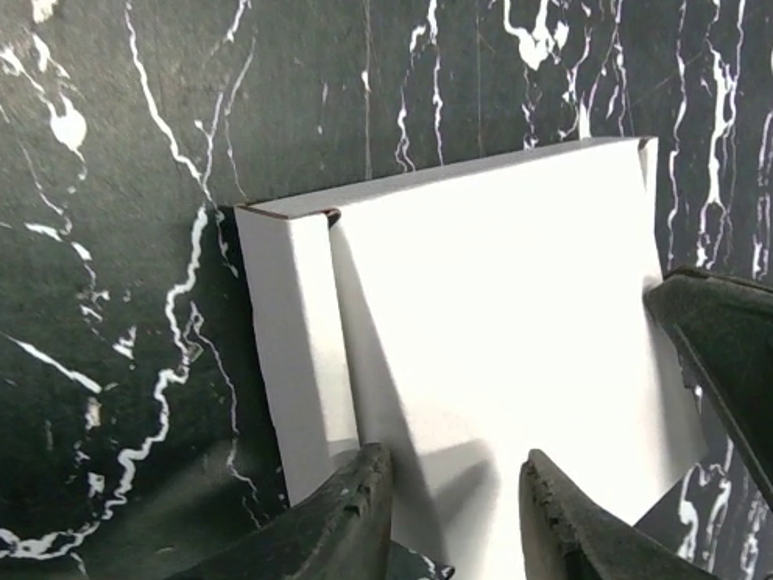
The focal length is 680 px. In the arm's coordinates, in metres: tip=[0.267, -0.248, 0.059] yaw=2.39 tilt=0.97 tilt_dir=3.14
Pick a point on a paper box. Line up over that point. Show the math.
Paper box: pixel (483, 348)
Going straight down, the gripper lands at: (452, 449)
Offset right in the image ≈ 0.014 m
Offset up in the image ≈ 0.020 m
Image right, in the arm's axes = (cos(yaw), sin(yaw)) = (cos(2.39), sin(2.39)) = (-0.731, 0.683)
Image up, in the arm's axes = (-sin(yaw), cos(yaw)) = (-0.683, -0.731)
Move = offset right * image right + offset up * image up = 0.014 * (-0.731, 0.683) + 0.020 * (-0.683, -0.731) = (-0.024, -0.005) m
Target = tip + move = (0.267, -0.248) + (-0.024, -0.005) = (0.243, -0.253) m
Length of the move = sqrt((-0.024)^2 + (-0.005)^2) = 0.025 m
Already lined up (within 0.02 m)? 0.025 >= 0.02, so no
